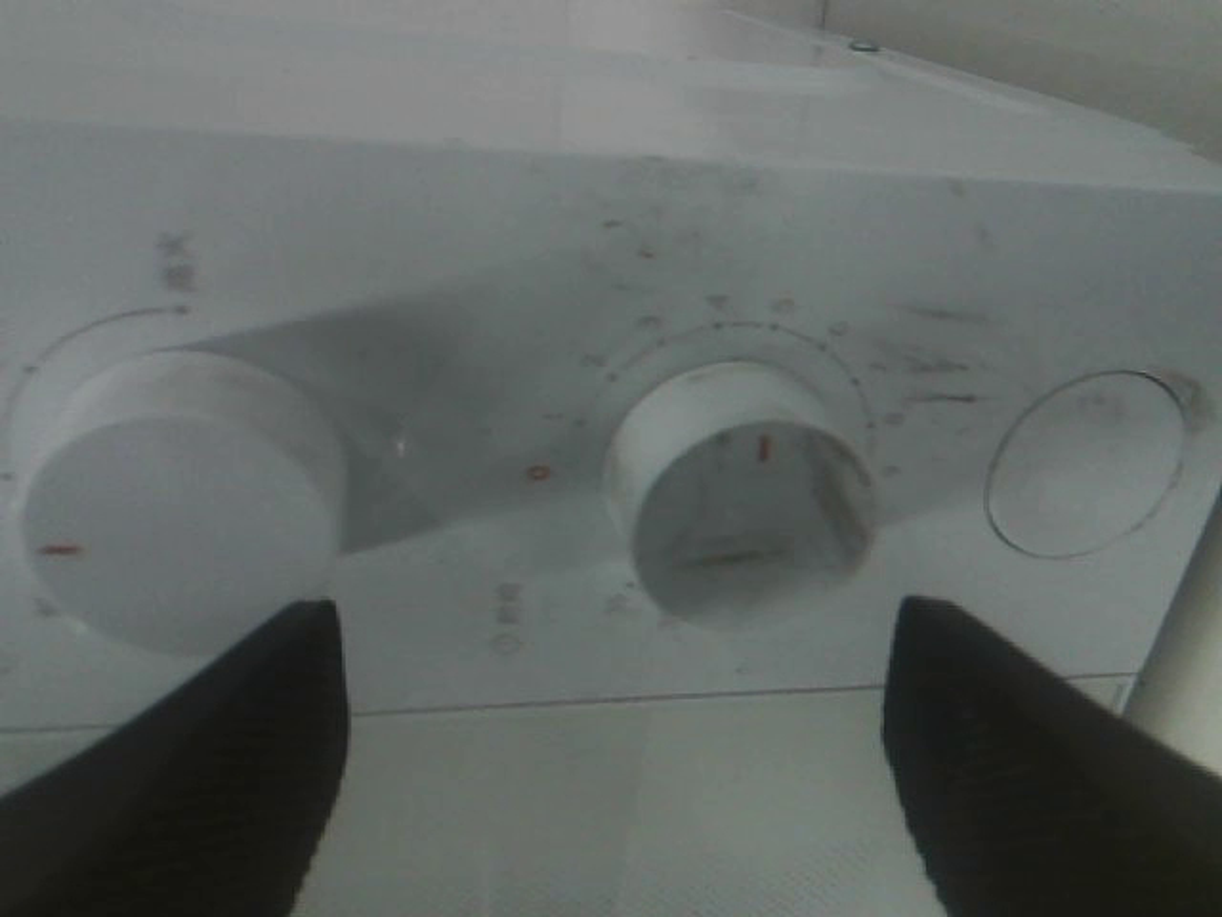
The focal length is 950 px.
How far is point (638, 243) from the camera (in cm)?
12.7
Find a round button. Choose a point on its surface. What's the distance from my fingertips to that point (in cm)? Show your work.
Where the fingertips would meet: pixel (611, 669), depth ≈ 12.0 cm
Round button: pixel (1089, 463), depth ≈ 15.8 cm
Forward = object depth - fingertip depth = 15.8 - 12.0 = 3.8 cm
Right of the fingertips ≈ 7.8 cm
Down from the fingertips ≈ -2.4 cm
Total distance = √(forward² + right² + down²) = √(3.8² + 7.8² + (-2.4)²) = 9.0 cm
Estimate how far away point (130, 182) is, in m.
0.113
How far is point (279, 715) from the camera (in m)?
0.098
